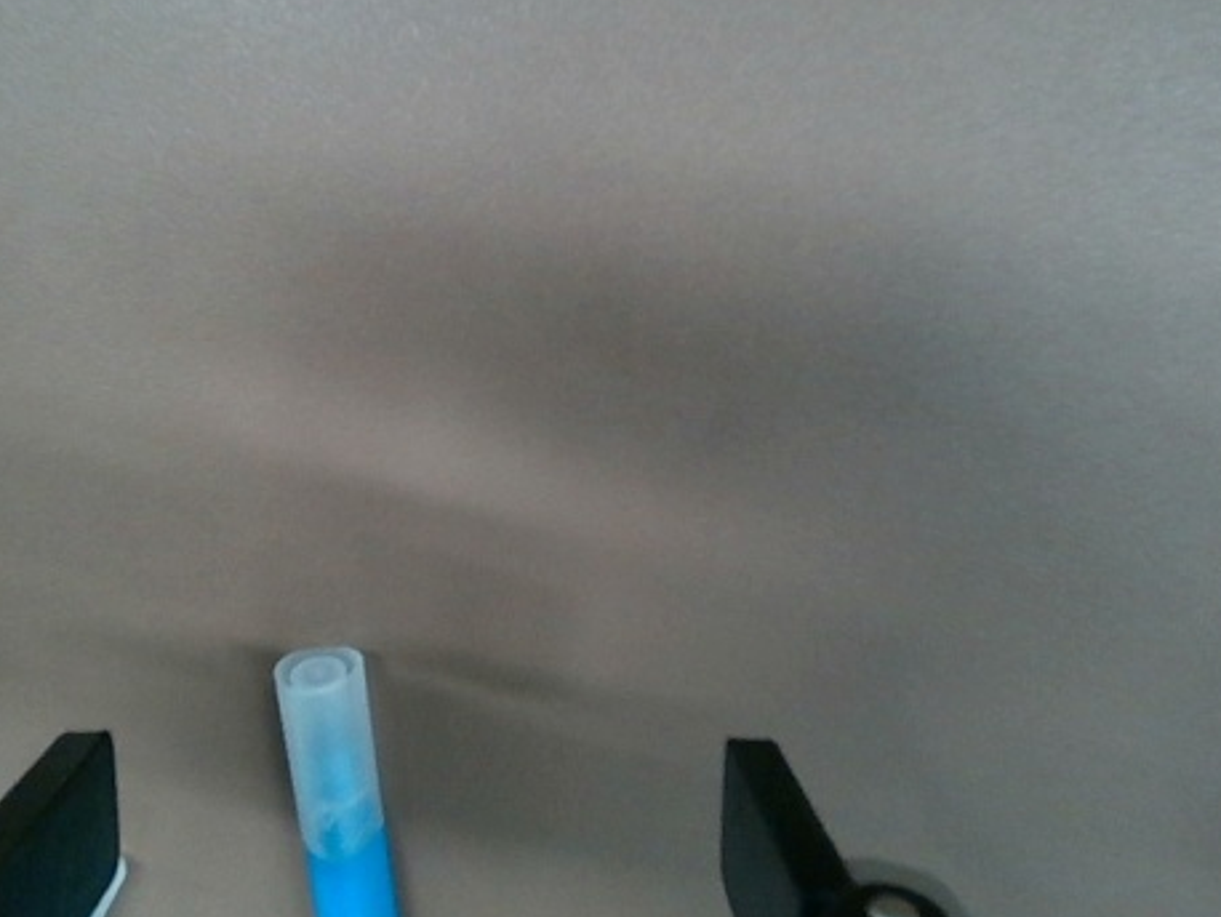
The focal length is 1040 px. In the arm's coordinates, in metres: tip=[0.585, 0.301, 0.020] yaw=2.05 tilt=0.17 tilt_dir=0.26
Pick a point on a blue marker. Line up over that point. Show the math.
Blue marker: at (318, 683)
Spot straight below the gripper: (442, 684)
Gap right in the picture ≈ -0.022 m
Gap up in the picture ≈ 0.003 m
Picture right, in the arm's axes = (cos(yaw), sin(yaw)) = (cos(2.05), sin(2.05)) = (-0.461, 0.887)
Picture up, in the arm's axes = (-sin(yaw), cos(yaw)) = (-0.887, -0.461)
Move = gap right * picture right + gap up * picture up = -0.022 * (-0.461, 0.887) + 0.003 * (-0.887, -0.461) = (0.007, -0.021) m
New position = tip + move = (0.585, 0.301) + (0.007, -0.021) = (0.592, 0.280) m
Length of the move = sqrt(0.007^2 + (-0.021)^2) = 0.022 m
Already lined up (within 0.02 m)? 0.022 >= 0.02, so no
